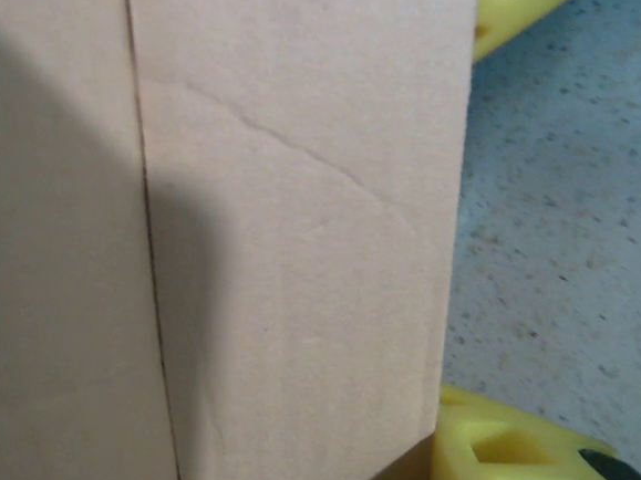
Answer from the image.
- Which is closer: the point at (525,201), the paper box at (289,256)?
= paper box at (289,256)
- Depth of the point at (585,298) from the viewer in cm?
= 14.3
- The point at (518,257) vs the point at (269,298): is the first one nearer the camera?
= no
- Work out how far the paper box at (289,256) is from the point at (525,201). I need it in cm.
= 13.9
